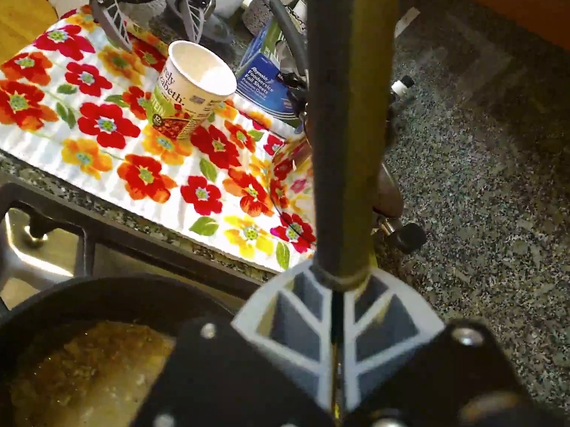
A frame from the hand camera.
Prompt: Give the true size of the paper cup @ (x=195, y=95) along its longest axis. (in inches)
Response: about 4.7 in

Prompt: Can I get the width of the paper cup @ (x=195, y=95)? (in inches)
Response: about 2.9 in

